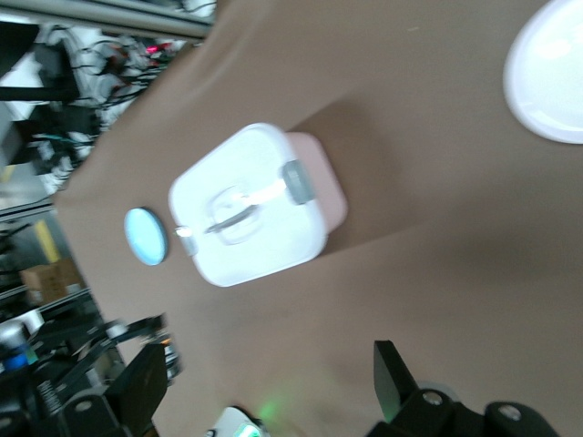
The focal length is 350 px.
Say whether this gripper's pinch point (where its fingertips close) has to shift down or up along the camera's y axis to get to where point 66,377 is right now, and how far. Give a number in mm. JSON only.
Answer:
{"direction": "down", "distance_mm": 82}

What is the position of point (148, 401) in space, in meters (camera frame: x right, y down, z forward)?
(-0.056, 0.069, 0.133)

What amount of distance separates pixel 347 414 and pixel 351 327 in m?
0.245

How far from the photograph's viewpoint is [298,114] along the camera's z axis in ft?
2.205

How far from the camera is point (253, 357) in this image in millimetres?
973

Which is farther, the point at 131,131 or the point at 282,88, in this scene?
the point at 131,131

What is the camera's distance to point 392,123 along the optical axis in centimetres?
57.7

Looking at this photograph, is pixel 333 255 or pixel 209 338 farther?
pixel 209 338

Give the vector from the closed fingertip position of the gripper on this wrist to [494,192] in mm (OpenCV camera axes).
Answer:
(309, -101, 357)

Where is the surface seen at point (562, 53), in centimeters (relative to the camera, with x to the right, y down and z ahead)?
(33.1, -20.6, 43.1)

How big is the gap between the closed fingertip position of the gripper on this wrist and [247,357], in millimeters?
896

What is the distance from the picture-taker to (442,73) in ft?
1.690

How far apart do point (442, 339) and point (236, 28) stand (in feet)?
2.336

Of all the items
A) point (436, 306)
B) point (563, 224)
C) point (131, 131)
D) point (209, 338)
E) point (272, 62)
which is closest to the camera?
point (563, 224)

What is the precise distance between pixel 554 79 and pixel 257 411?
1.049m

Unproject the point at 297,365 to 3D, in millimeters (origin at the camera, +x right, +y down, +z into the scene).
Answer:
(9, 363, 877)

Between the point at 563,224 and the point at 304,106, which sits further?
the point at 304,106

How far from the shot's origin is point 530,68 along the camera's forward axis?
1.478 feet

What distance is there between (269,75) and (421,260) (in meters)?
0.451

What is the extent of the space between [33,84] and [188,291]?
86.6 cm

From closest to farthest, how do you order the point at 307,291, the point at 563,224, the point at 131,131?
1. the point at 563,224
2. the point at 307,291
3. the point at 131,131

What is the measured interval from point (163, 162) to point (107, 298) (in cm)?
77.2

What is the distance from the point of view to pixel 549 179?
1.565 feet

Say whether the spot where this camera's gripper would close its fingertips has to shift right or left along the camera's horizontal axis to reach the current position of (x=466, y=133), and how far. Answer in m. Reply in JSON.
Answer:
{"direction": "right", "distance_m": 0.267}

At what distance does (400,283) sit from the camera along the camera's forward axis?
652 mm

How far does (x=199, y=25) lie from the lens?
709 mm

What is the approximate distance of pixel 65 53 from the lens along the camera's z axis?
105.2 centimetres
